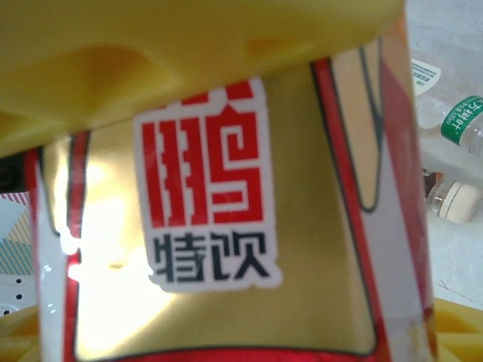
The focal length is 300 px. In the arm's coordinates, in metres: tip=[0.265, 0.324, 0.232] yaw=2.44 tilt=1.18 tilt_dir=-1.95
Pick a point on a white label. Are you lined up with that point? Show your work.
White label: pixel (426, 75)
Going straight down, the gripper lands at: (242, 293)
Gap right in the picture ≈ 0.091 m
Gap up in the picture ≈ 0.202 m
Picture right, in the arm's axes = (cos(yaw), sin(yaw)) = (cos(2.44), sin(2.44)) = (-0.764, 0.645)
Picture up, in the arm's axes = (-sin(yaw), cos(yaw)) = (-0.645, -0.764)
Move = gap right * picture right + gap up * picture up = 0.091 * (-0.764, 0.645) + 0.202 * (-0.645, -0.764) = (-0.200, -0.096) m
Target = tip + move = (0.265, 0.324) + (-0.200, -0.096) = (0.065, 0.228) m
Distance to move = sqrt((-0.200)^2 + (-0.096)^2) = 0.222 m
Lined up (within 0.02 m)? 0.222 >= 0.02, so no
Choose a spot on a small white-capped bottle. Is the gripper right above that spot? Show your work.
Small white-capped bottle: pixel (453, 200)
Going straight down, the gripper lands at: (242, 293)
Gap right in the picture ≈ 0.069 m
Gap up in the picture ≈ 0.095 m
Picture right, in the arm's axes = (cos(yaw), sin(yaw)) = (cos(2.44), sin(2.44)) = (-0.764, 0.645)
Picture up, in the arm's axes = (-sin(yaw), cos(yaw)) = (-0.645, -0.764)
Move = gap right * picture right + gap up * picture up = 0.069 * (-0.764, 0.645) + 0.095 * (-0.645, -0.764) = (-0.114, -0.028) m
Target = tip + move = (0.265, 0.324) + (-0.114, -0.028) = (0.151, 0.296) m
Distance to move = sqrt((-0.114)^2 + (-0.028)^2) = 0.117 m
Lined up (within 0.02 m)? 0.117 >= 0.02, so no
